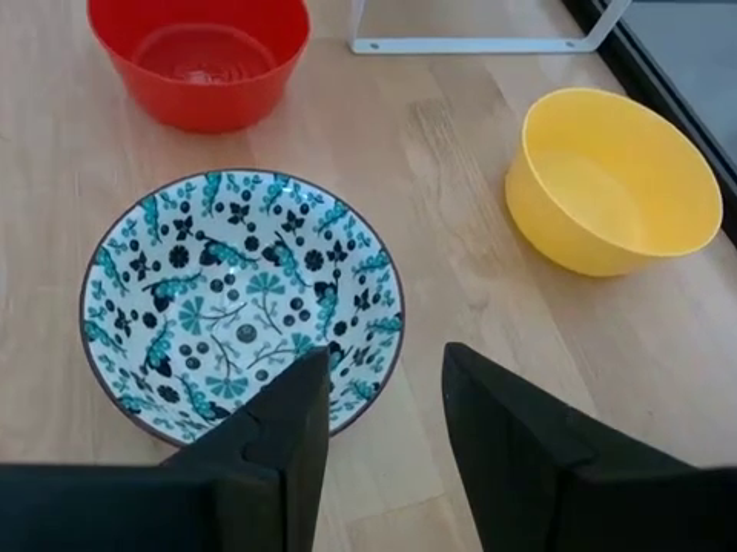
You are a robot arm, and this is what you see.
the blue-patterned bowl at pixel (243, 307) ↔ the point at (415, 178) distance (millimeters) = 138
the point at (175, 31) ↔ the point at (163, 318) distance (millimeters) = 210
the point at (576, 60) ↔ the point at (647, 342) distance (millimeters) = 242
